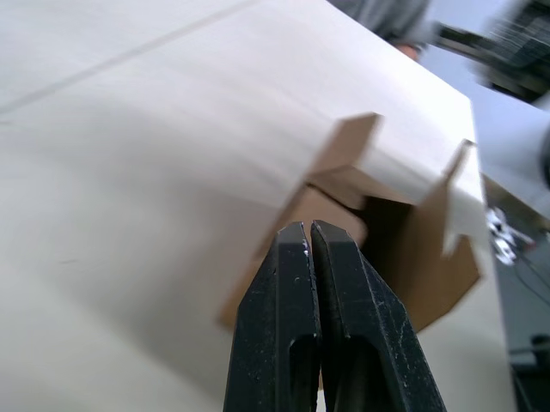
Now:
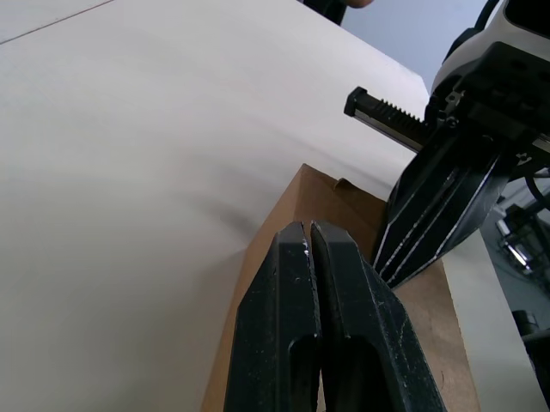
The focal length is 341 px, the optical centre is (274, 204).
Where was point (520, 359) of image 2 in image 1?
[496, 344]
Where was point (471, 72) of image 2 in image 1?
moved
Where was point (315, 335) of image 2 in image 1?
on the gripper
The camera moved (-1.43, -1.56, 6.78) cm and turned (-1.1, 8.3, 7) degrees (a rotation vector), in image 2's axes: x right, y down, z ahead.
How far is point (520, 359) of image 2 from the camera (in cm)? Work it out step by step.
In image 1: (496, 344)
Lens distortion: small
Without the rotation = (496, 344) rotated by (1.1, -8.3, -7) degrees = (443, 303)
Parallax in x = 443 − 520 = -77 px
Pixels from centre = 443 − 274 = 169 px
Depth = (focal length × move right − pixels from centre × move ahead) ÷ parallax = (341 × (-1.43) − 169 × 6.78) ÷ (-77) = (-487.63 − 1145.82) ÷ (-77) = -1633.45 ÷ (-77) = 21.2 cm
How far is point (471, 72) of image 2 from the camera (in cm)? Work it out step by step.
In image 1: it moved, so can't triangulate
Estimated depth ≈ 12.3 cm
